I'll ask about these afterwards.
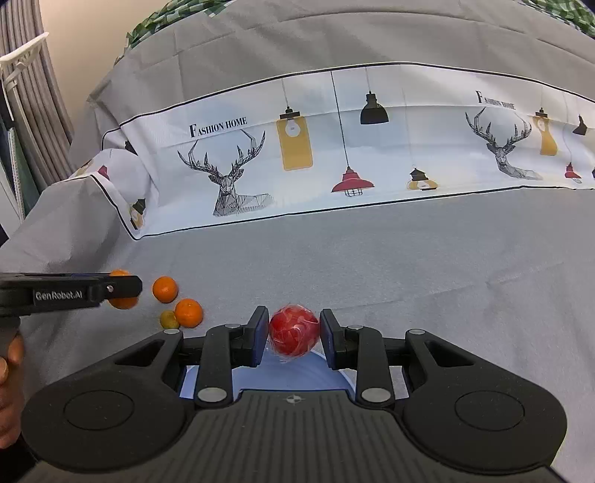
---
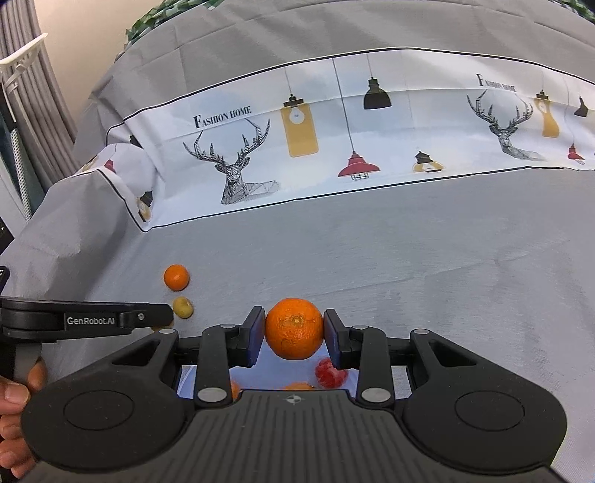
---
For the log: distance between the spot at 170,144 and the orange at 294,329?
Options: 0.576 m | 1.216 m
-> 0.576 m
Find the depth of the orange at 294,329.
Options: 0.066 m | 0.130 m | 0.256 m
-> 0.130 m
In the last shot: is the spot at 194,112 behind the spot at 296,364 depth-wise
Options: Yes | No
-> Yes
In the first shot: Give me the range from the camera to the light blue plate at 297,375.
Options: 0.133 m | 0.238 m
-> 0.238 m
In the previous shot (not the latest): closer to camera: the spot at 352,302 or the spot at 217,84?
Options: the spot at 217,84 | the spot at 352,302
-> the spot at 352,302
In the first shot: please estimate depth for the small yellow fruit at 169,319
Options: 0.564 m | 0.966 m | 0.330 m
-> 0.330 m
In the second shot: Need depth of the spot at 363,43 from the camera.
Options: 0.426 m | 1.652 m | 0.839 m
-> 0.426 m
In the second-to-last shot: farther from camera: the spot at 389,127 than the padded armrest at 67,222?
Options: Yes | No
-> Yes
